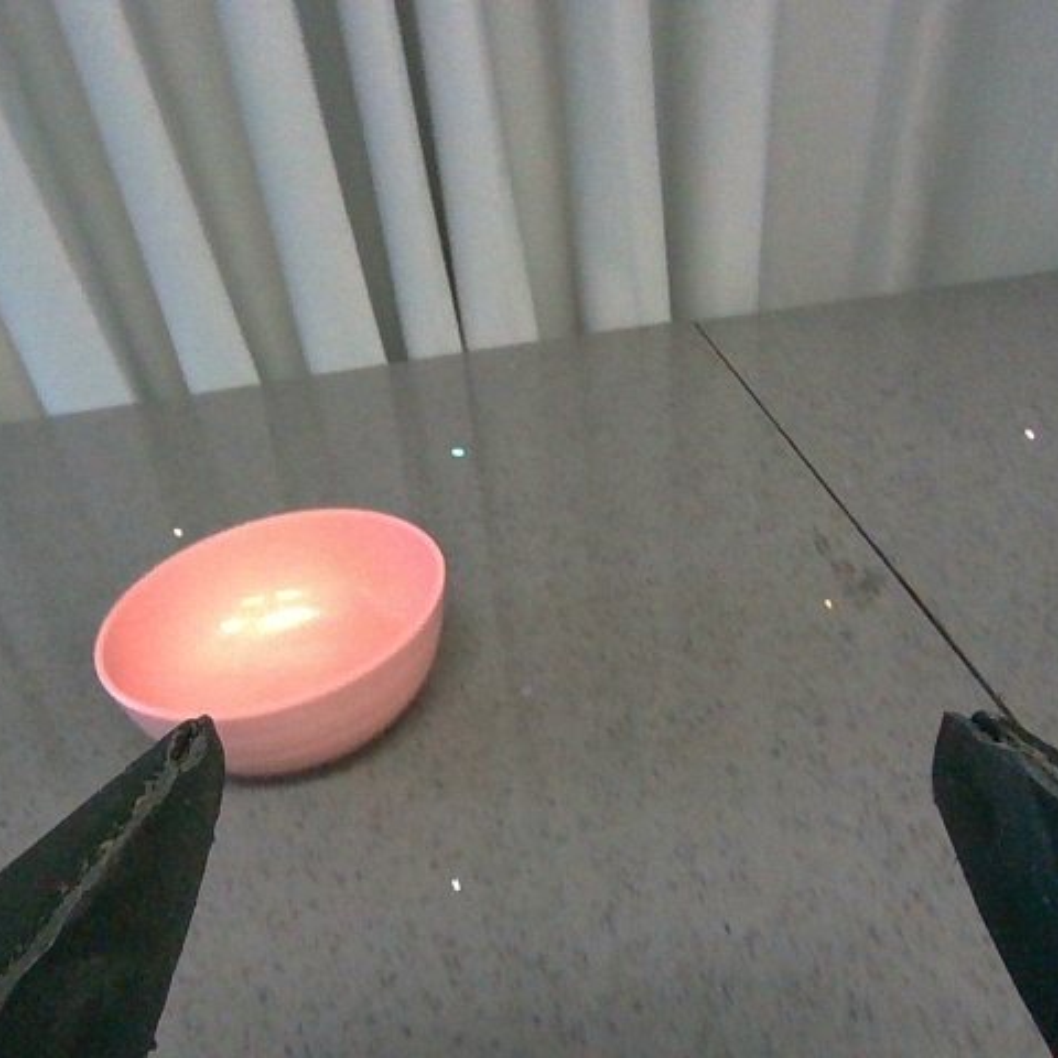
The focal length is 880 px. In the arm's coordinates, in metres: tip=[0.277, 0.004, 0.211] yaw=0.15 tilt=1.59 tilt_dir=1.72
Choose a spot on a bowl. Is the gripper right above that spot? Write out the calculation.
Bowl: at (276, 638)
Where the gripper would land: below the picture
Offset right in the picture ≈ -0.125 m
Offset up in the picture ≈ 0.249 m
Picture right, in the arm's axes = (cos(yaw), sin(yaw)) = (cos(0.15), sin(0.15)) = (0.989, 0.149)
Picture up, in the arm's axes = (-sin(yaw), cos(yaw)) = (-0.149, 0.989)
Move = offset right × picture right + offset up × picture up = -0.125 × (0.989, 0.149) + 0.249 × (-0.149, 0.989) = (-0.161, 0.228) m
Goal = tip + move = (0.277, 0.004) + (-0.161, 0.228) = (0.116, 0.232) m
Length of the move = √((-0.161)² + 0.228²) = 0.279 m
Lined up (within 0.02 m)? 0.279 ≥ 0.02, so no
